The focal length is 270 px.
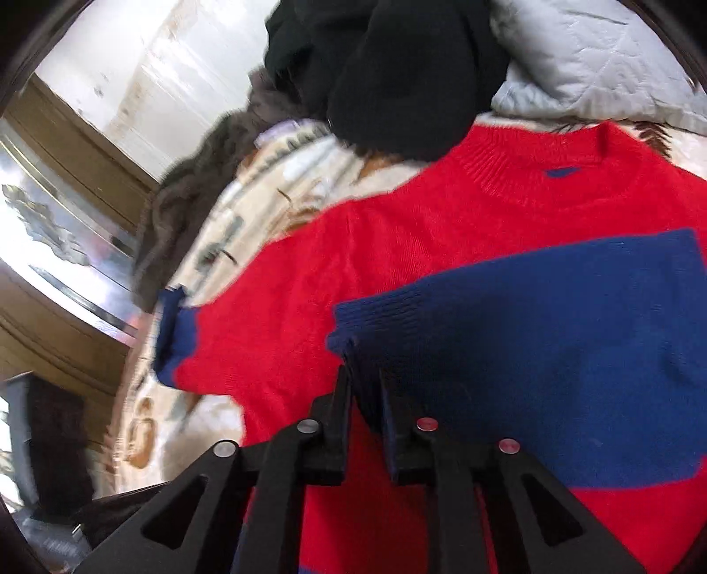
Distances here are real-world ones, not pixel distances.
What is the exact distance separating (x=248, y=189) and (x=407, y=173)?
275 millimetres

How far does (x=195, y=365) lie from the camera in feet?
0.745

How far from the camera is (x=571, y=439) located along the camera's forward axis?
0.253 feet

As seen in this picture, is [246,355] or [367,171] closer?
[246,355]

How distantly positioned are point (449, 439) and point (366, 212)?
179mm

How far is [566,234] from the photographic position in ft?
0.381

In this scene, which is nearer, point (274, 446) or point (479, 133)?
point (274, 446)

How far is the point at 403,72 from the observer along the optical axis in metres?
0.160

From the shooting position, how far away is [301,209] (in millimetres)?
292

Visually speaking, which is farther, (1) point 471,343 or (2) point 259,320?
(2) point 259,320

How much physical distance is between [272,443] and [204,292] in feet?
1.058

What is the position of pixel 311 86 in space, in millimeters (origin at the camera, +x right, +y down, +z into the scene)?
(-58, -260, 252)

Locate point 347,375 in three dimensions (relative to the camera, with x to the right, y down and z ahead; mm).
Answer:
(-5, 31, 112)

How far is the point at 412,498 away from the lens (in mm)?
100

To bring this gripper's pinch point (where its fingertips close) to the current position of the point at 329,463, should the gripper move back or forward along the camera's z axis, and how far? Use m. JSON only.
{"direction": "back", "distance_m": 0.063}

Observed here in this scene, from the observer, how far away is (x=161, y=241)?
44.5 cm

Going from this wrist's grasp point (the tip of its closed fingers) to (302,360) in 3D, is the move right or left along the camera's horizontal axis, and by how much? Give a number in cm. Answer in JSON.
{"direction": "left", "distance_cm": 3.7}

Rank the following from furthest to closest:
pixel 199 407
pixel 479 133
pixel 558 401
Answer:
pixel 199 407 > pixel 479 133 > pixel 558 401

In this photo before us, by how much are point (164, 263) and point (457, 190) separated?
0.555 metres

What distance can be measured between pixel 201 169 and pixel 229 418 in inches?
18.98

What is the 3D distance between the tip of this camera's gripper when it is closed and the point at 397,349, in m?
0.022

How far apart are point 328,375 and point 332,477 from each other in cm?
9.2

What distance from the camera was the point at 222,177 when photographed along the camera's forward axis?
1.441 ft

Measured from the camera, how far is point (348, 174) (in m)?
0.295

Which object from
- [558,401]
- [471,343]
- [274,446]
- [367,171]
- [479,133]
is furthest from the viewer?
[367,171]

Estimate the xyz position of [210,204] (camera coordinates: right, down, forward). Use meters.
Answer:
(-0.284, -0.185, 0.441)

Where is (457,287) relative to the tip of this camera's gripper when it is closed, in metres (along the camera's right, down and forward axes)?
(0.049, -0.043, 0.005)
